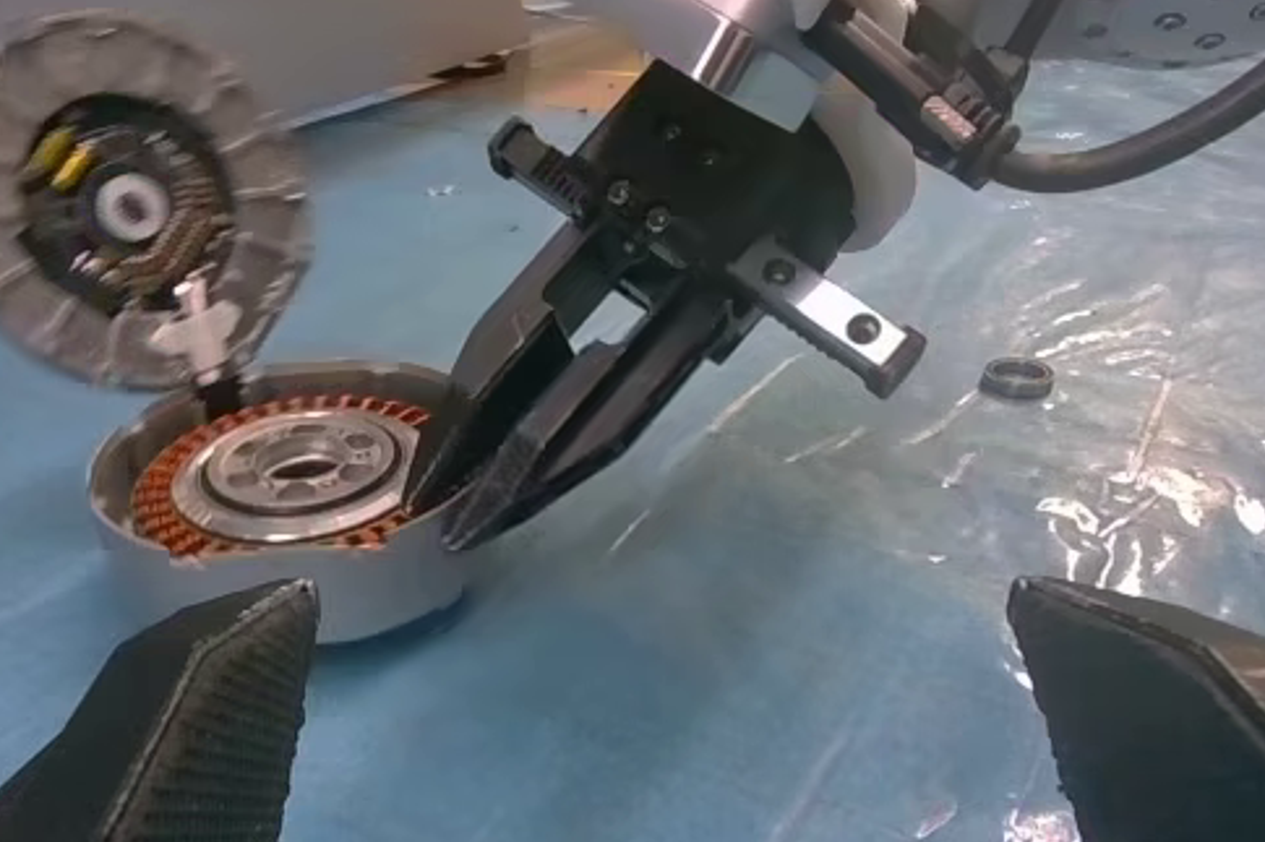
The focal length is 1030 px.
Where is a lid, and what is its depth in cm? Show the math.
Location: (113, 170)
Edges: (0, 328), (243, 85)
Apparent size = √((243 - 0)² + (328 - 85)²) = 344 px
Physical size ≈ 7.1 cm
Depth = focal length · physical size / apparent size = 1030 · 7.1 / 344 = 21.3 cm
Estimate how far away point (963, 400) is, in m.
0.320
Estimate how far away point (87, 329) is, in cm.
20.9
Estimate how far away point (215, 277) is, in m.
0.218
